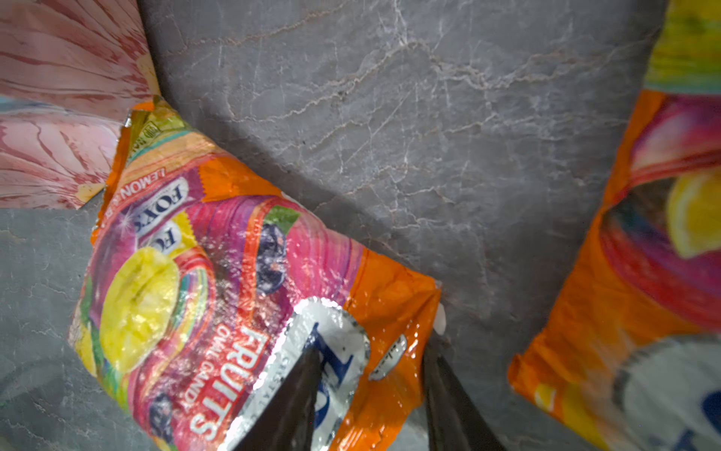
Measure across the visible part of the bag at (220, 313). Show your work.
True size ≈ 14.2 cm
Edges: (95, 230), (398, 431)
Size in the image = √((398 − 95)² + (431 − 230)²) = 364 px
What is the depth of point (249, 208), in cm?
8.9
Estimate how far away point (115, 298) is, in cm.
9.7
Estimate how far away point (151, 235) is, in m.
0.10
